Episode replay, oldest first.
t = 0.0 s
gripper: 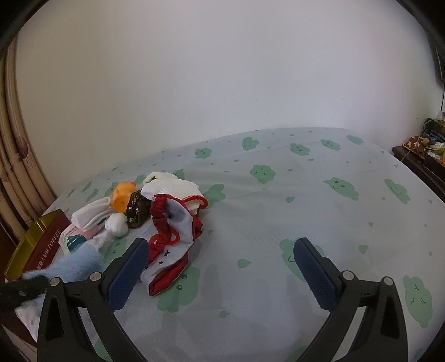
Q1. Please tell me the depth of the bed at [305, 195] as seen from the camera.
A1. Approximately 23.3 cm.

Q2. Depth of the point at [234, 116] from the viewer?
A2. Roughly 47.3 cm from the viewpoint.

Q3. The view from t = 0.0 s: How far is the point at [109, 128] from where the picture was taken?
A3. I'd say 47.9 cm.

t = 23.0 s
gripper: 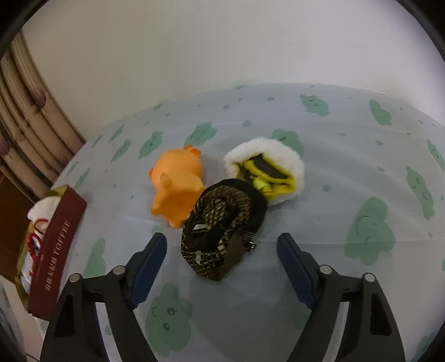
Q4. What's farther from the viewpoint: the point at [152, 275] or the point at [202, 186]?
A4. The point at [202, 186].

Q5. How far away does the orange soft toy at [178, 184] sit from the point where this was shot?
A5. Maybe 13.2 cm.

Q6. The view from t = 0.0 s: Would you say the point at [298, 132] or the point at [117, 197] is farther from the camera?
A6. The point at [298, 132], I'd say.

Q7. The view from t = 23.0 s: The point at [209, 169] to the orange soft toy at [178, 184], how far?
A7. Just about 6.5 cm.

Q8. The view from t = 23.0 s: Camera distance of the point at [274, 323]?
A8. I'd say 8.4 cm.

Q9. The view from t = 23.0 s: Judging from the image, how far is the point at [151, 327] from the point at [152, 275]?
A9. roughly 7.4 cm

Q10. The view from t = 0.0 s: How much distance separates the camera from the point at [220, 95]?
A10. About 43.8 cm from the camera.

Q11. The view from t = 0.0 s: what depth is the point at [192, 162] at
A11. The point at [192, 162] sits about 41.8 cm away.

